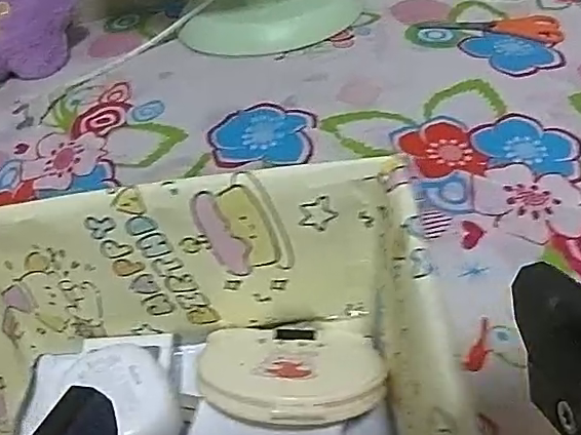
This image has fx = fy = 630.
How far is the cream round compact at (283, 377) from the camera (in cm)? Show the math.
Physical span ~ 6.9 cm
Edge pixels: (198, 377), (386, 377)
Span in pixels = 386 - 198 = 188 px
Distance = focal length * physical span / span in pixels = 630 * 6.9 / 188 = 23.1 cm
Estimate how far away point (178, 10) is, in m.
0.599
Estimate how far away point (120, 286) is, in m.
0.249
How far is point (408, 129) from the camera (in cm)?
41.6
